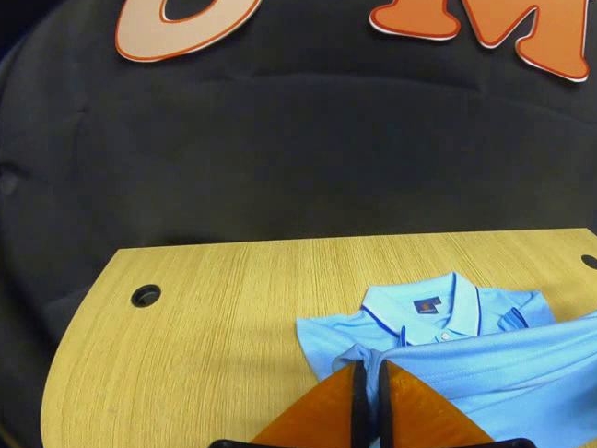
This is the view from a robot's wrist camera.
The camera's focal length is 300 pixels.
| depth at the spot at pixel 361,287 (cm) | 39.4 |
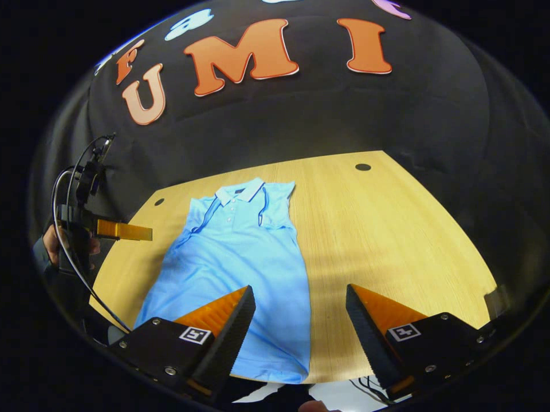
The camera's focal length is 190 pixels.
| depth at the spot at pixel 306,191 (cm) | 48.1 |
